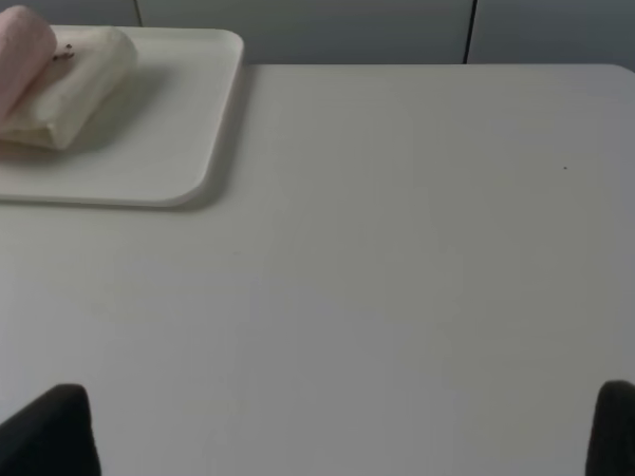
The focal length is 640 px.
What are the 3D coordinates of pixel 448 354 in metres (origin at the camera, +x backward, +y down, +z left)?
(-0.423, 0.076, -0.086)

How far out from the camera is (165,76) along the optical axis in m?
0.647

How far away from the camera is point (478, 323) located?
0.439 m

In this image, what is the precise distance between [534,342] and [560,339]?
18 mm

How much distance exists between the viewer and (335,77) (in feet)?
2.079

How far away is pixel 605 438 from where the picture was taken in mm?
121

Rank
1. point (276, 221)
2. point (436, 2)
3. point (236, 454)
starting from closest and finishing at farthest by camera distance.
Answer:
point (236, 454), point (276, 221), point (436, 2)

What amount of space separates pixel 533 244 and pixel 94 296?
1.059ft

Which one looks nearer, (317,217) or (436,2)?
(317,217)

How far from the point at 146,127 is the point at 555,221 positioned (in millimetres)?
364

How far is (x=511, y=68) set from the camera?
63.7 centimetres

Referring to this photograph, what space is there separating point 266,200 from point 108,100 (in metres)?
0.211

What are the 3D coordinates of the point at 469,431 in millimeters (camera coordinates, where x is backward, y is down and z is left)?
(-387, 116, -91)

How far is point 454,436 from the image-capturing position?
386 mm

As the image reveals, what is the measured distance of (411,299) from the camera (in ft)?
1.487

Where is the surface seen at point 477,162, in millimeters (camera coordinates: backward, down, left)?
(-548, -65, -136)

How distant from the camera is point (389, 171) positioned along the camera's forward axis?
54.1 centimetres

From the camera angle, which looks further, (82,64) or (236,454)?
(82,64)

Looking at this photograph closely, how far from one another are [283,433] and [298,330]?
7.3 centimetres

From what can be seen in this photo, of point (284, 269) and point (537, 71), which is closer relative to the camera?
point (284, 269)

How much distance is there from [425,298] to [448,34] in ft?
1.239

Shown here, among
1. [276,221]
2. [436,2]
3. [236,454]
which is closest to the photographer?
[236,454]

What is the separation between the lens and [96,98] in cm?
58.0
